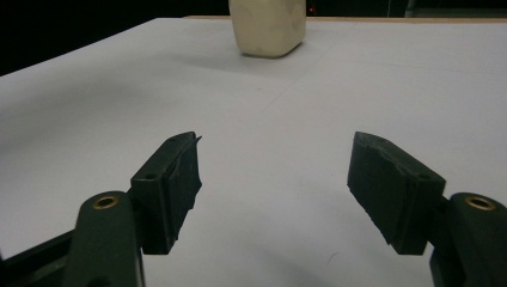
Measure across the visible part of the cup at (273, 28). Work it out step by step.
Physical span ≈ 9.5 cm
Edges: (233, 28), (305, 28)
Span in pixels = 305 − 233 = 72 px
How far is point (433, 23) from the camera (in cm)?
36.9
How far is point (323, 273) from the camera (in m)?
0.126
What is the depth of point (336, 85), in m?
0.263
